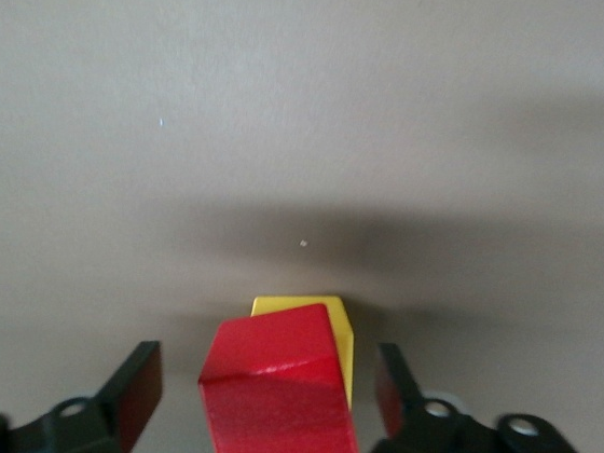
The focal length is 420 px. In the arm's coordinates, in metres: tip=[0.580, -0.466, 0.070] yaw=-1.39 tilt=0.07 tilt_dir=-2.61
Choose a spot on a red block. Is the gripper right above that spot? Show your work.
Red block: pixel (272, 387)
Where the gripper would land: (269, 356)
Error right in the image ~ 0.001 m
Error up in the image ~ -0.005 m
Image right, in the arm's axes = (cos(yaw), sin(yaw)) = (cos(-1.39), sin(-1.39)) = (0.180, -0.984)
Image up, in the arm's axes = (-sin(yaw), cos(yaw)) = (0.984, 0.180)
Move = error right * image right + error up * image up = 0.001 * (0.180, -0.984) + (-0.005) * (0.984, 0.180) = (-0.005, -0.002) m
New position = tip + move = (0.580, -0.466) + (-0.005, -0.002) = (0.575, -0.468) m
Length of the move = sqrt((-0.005)**2 + (-0.002)**2) = 0.005 m
Lined up (within 0.02 m)? 0.005 < 0.02, so yes
